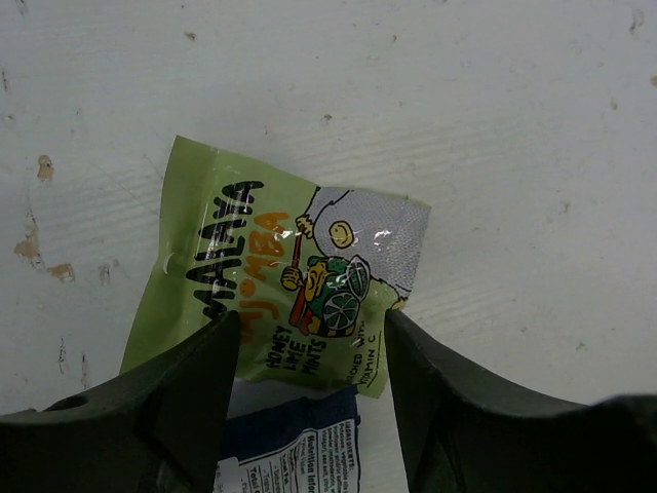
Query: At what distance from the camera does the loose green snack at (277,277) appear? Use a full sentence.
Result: In camera coordinates, the loose green snack at (277,277) has a depth of 0.145 meters.
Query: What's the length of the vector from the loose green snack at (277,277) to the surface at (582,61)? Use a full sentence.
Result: The distance separating the loose green snack at (277,277) and the surface at (582,61) is roughly 0.158 meters.
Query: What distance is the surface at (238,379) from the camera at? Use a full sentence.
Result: Seen from the camera, the surface at (238,379) lies at a depth of 0.157 meters.
